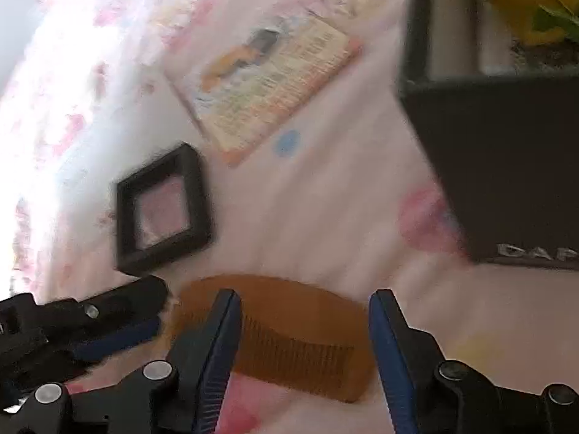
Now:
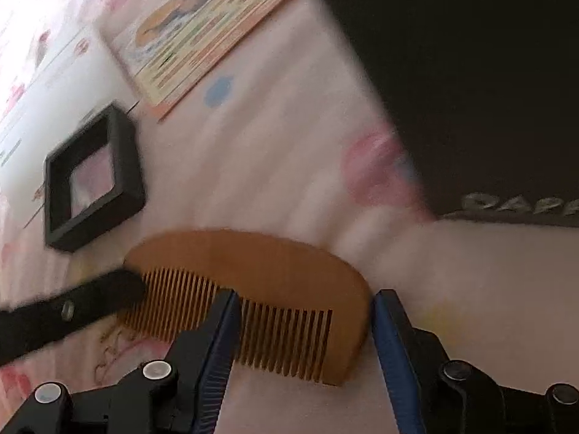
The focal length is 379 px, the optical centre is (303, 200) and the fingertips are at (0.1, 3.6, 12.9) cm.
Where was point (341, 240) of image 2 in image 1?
[395, 281]
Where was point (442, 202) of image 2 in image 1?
[479, 251]
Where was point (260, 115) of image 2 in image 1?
[325, 168]
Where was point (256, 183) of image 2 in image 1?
[321, 230]
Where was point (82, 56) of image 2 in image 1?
[150, 95]
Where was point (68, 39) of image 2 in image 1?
[130, 75]
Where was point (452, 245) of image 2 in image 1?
[488, 286]
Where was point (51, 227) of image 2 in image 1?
[121, 254]
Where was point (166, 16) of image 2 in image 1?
[230, 64]
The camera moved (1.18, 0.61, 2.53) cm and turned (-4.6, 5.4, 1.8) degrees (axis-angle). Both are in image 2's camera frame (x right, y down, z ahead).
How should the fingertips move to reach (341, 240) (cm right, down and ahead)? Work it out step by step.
Match in image 1: (395, 281)
Lens distortion: too large to triangulate
Depth by eye ≈ 13.4 cm
Right of the camera = (x − centre x) × depth ÷ focal length = (341 − 303) × 13.4 ÷ 379 = 1.3 cm
Down from the camera = (y − centre y) × depth ÷ focal length = (240 − 200) × 13.4 ÷ 379 = 1.4 cm
Offset = (right, down, depth) − fingertips = (1.3, 1.4, 13.4) − (0.1, 3.6, 12.9) = (1.2, -2.2, 0.5) cm
Is that point where the fingertips would close? no
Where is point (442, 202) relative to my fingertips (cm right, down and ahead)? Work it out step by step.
Match in image 1: (479, 251)
Lens distortion: too large to triangulate
Depth by eye ≈ 11.3 cm
Right of the camera ≈ 4.3 cm
Down from the camera ≈ 0.1 cm
Offset = (right, down, depth) − fingertips = (4.3, 0.1, 11.3) − (0.1, 3.6, 12.9) = (4.2, -3.5, -1.6) cm
Is that point where the fingertips would close? no
